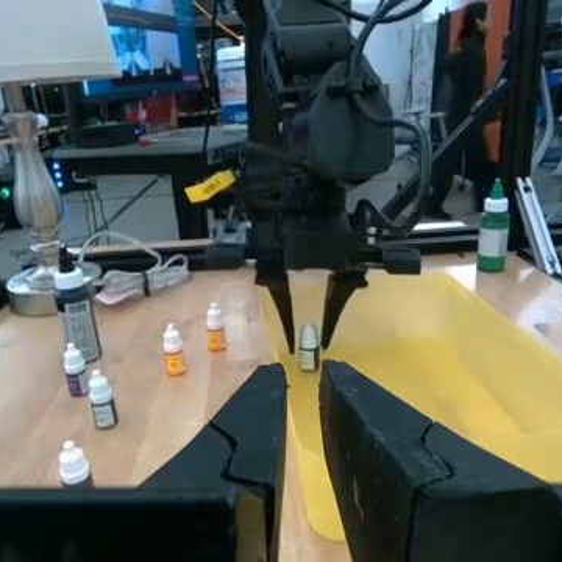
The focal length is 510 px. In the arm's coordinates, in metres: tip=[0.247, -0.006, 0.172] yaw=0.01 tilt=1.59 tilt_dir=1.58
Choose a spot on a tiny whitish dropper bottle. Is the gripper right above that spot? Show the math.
Tiny whitish dropper bottle: at (309, 348)
Going straight down, the gripper lands: below the picture
Offset right in the picture ≈ 0.031 m
Offset up in the picture ≈ 0.316 m
Picture right, in the arm's axes = (cos(yaw), sin(yaw)) = (cos(0.01), sin(0.01)) = (1.000, 0.010)
Picture up, in the arm's axes = (-sin(yaw), cos(yaw)) = (-0.010, 1.000)
Move = offset right × picture right + offset up × picture up = 0.031 × (1.000, 0.010) + 0.316 × (-0.010, 1.000) = (0.028, 0.316) m
Goal = tip + move = (0.247, -0.006) + (0.028, 0.316) = (0.275, 0.310) m
Distance to move = √(0.028² + 0.316²) = 0.317 m
Lined up (within 0.02 m)? 0.317 ≥ 0.02, so no
